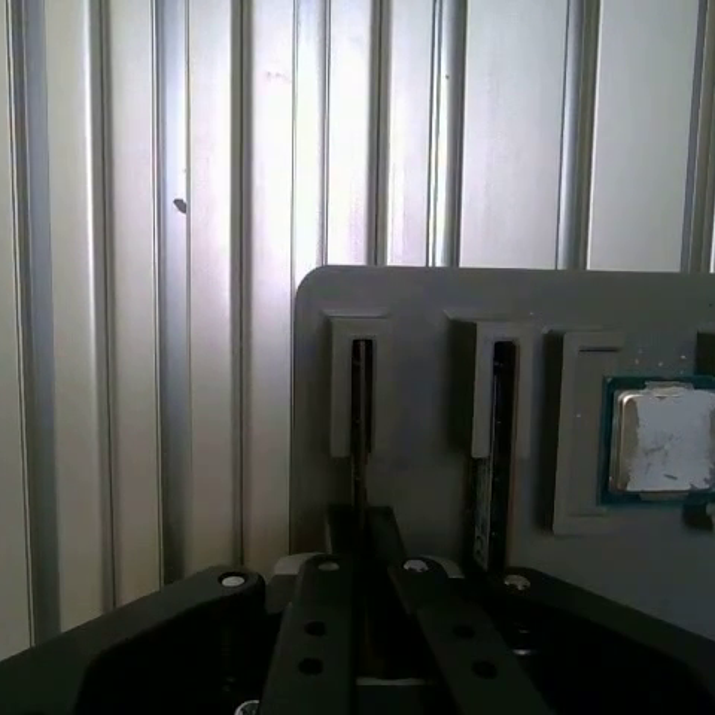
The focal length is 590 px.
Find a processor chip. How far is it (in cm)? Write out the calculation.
Position in the image: (662, 455)
Edges: (665, 379), (665, 501)
Span in pixels = 501 - 379 = 122 px
Actual span: about 3.5 cm
Distance from the camera = focal length * actual span / span in pixels = 590 * 3.5 / 122 = 16.9 cm
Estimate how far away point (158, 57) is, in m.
0.164
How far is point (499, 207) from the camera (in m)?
0.172
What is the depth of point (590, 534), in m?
0.174
